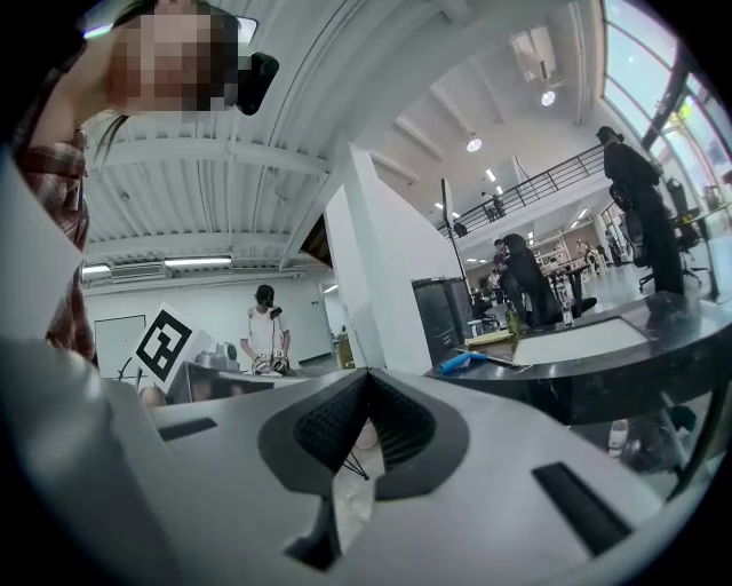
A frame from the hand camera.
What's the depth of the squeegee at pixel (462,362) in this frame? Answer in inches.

About 22.2 in from the camera.

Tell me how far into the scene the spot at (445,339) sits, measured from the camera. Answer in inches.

It's about 60.1 in away.

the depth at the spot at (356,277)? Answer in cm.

Depth: 214.7 cm.

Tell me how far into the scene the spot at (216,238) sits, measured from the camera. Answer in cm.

It's roughly 228.5 cm from the lens.

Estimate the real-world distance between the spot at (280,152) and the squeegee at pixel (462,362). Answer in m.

2.239 m or so.

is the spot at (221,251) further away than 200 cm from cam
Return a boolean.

True

